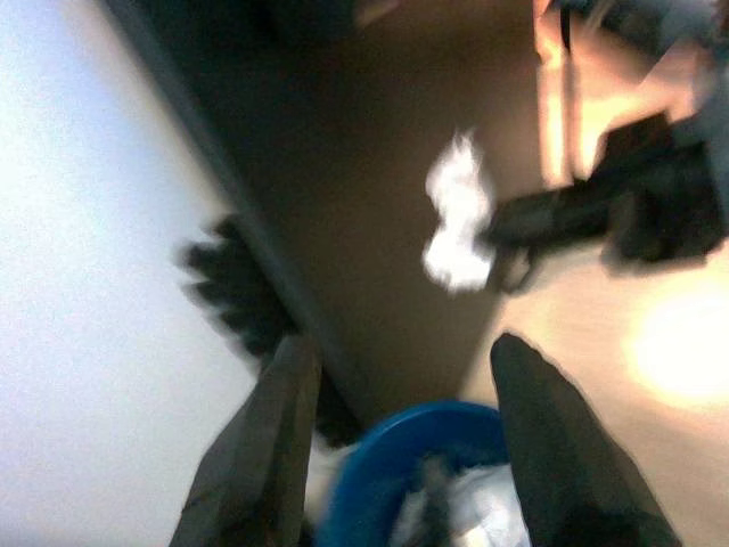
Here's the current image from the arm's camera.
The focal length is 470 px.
Q: In this image, is the point at (81,300) over 30 centimeters away from the camera? Reply YES or NO.
A: YES
Q: I need to know if the point at (149,157) is closer than 60 centimeters to the camera. Reply YES or NO.
A: YES
Q: Please compare the point at (542,367) and the point at (152,43) and say which is nearer to the camera.
A: the point at (542,367)
Q: Looking at this photo, is the point at (575,482) or the point at (149,128) farther from where the picture was taken?
A: the point at (149,128)
Q: please estimate depth for the point at (248,344)
(Unit: centimetres)
A: ~60.2 centimeters
Q: Between the point at (152,43) and the point at (149,157), how far is it (centimetres)?
A: ~17.5 centimeters
